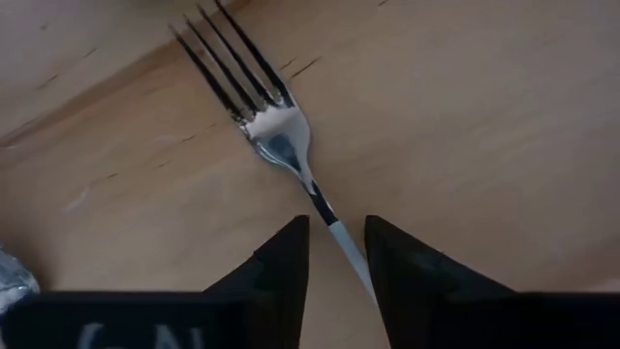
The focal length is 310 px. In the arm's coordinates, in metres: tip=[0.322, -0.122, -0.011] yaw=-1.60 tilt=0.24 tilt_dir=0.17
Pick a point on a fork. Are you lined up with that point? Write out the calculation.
Fork: at (274, 136)
Going straight down, the gripper lands at: (341, 232)
Offset right in the picture: about -0.023 m
Offset up in the picture: about 0.033 m
Picture right, in the arm's axes = (cos(yaw), sin(yaw)) = (cos(-1.60), sin(-1.60)) = (-0.029, -1.000)
Picture up, in the arm's axes = (-sin(yaw), cos(yaw)) = (1.000, -0.029)
Move = offset right * picture right + offset up * picture up = -0.023 * (-0.029, -1.000) + 0.033 * (1.000, -0.029) = (0.034, 0.022) m
Goal = tip + move = (0.322, -0.122) + (0.034, 0.022) = (0.356, -0.100) m
Distance to move = sqrt(0.034^2 + 0.022^2) = 0.040 m
Lined up (within 0.02 m)? 0.040 >= 0.02, so no
